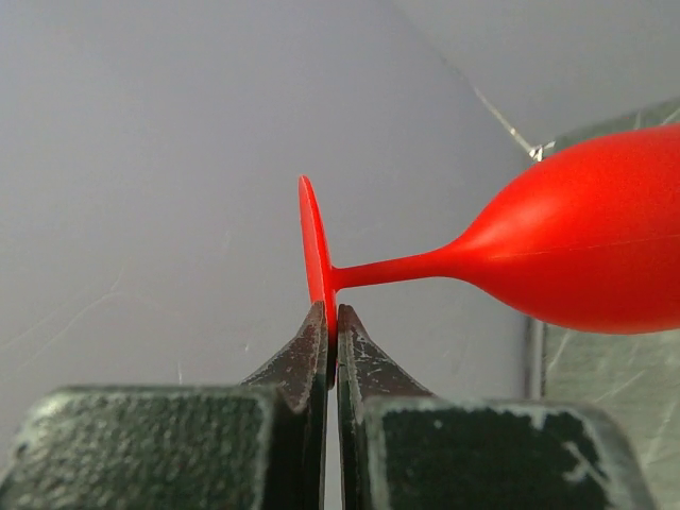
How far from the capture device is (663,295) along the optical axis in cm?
12.8

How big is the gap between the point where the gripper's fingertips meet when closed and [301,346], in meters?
0.051

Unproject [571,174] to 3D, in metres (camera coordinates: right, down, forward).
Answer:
(0.076, -0.027, 0.136)

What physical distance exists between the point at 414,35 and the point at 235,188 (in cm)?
33.9

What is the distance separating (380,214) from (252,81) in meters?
0.172

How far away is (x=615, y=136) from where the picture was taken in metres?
0.144

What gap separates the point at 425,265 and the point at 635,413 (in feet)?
1.513

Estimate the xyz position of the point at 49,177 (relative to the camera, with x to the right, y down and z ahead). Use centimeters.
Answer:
(-16.6, -4.6, 23.6)

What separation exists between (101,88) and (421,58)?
1.243 feet

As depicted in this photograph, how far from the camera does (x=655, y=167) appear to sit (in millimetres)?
126

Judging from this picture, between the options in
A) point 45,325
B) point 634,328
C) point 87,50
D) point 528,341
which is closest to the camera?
point 634,328

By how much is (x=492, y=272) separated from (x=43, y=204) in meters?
0.240

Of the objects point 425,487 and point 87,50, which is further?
point 87,50

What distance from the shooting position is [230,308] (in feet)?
0.982

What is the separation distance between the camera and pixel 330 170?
1.256 ft

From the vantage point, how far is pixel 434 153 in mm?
497

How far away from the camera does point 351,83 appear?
0.418 m

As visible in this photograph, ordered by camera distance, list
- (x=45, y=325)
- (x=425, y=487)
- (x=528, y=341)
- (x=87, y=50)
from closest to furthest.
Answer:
(x=425, y=487) → (x=45, y=325) → (x=87, y=50) → (x=528, y=341)

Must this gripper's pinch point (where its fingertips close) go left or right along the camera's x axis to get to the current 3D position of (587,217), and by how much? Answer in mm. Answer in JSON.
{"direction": "right", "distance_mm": 75}

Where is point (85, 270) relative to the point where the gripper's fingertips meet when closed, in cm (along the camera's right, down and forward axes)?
(-15.0, -1.1, 9.2)

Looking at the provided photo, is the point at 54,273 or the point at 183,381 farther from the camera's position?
the point at 183,381

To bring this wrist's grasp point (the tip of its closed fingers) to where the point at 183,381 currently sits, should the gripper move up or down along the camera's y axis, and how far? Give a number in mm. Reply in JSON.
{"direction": "down", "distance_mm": 62}

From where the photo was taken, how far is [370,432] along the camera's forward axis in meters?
0.032

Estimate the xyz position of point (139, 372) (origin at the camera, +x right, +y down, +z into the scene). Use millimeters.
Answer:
(-123, 71, 254)

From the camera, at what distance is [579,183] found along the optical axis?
0.434 ft

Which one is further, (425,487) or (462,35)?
(462,35)
